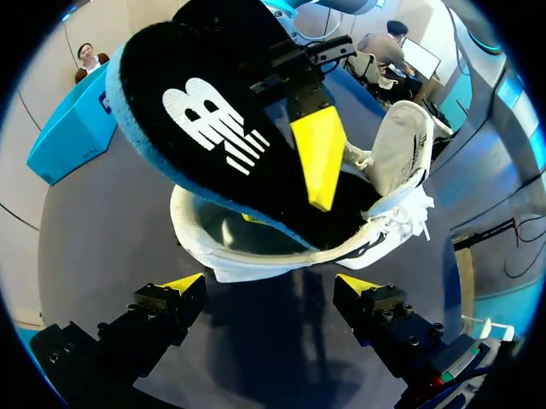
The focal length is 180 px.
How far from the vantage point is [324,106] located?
0.07 metres

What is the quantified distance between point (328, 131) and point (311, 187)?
26 millimetres

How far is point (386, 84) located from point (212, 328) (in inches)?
84.59

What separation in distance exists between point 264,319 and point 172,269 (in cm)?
11.9

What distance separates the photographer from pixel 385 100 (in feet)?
4.96

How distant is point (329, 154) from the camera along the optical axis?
6.9cm

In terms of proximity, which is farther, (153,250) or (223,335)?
(153,250)

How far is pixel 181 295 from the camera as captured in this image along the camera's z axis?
2.94 inches

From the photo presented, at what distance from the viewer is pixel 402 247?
0.671 ft

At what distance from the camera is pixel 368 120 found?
0.997ft

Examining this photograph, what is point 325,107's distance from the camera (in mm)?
71

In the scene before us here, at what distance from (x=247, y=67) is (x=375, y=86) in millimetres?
2093

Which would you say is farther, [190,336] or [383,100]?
[383,100]

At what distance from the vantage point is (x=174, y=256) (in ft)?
0.61

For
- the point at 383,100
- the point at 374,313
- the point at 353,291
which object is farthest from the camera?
the point at 383,100

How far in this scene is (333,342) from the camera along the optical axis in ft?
0.52

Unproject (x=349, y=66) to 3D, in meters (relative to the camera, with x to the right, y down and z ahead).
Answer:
(0.863, -1.574, 1.394)

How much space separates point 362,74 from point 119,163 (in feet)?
6.94

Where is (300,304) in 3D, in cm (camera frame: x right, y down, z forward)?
(3.2, 10.4, 17.5)

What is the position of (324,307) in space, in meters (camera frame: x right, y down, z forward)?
(0.060, 0.110, 0.175)

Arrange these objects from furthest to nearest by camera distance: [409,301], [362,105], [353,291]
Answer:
[362,105], [409,301], [353,291]

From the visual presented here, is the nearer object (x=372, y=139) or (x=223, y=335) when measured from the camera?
(x=223, y=335)

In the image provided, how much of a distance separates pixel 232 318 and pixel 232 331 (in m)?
0.02
